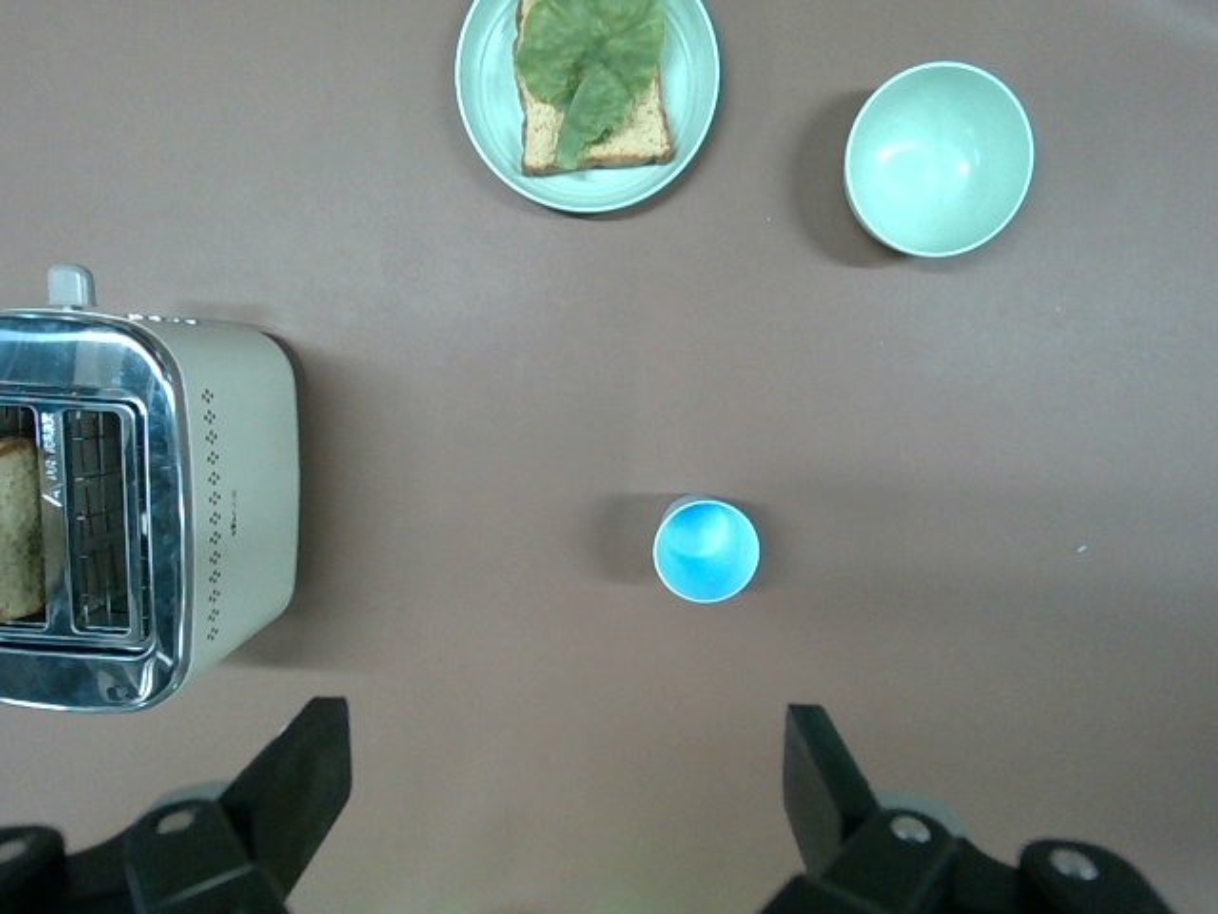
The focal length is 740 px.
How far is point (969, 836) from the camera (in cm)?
65.9
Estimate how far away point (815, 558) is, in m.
0.626
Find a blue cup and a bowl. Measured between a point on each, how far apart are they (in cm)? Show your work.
Blue cup: pixel (708, 547), depth ~ 60.5 cm
Bowl: pixel (941, 138), depth ~ 56.4 cm
Difference across the image ~ 36.4 cm
Depth difference = 60.5 - 56.4 = 4.1 cm
Total distance = sqrt(difference across the image**2 + depth difference**2) = sqrt(36.4**2 + 4.1**2) = 36.6 cm
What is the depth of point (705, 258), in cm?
59.3
